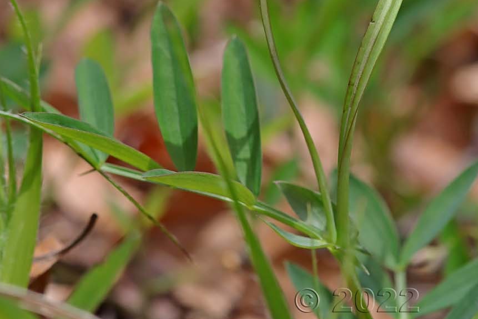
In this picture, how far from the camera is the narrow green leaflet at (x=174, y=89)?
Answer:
24.9 centimetres
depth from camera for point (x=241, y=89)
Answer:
25.0 centimetres
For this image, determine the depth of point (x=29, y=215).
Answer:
23.7 centimetres
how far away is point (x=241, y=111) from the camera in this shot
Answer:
24.9 centimetres
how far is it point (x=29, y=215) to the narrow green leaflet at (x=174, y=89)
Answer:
3.9 centimetres
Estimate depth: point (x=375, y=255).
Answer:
26.1 centimetres
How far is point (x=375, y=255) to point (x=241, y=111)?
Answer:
4.5 centimetres
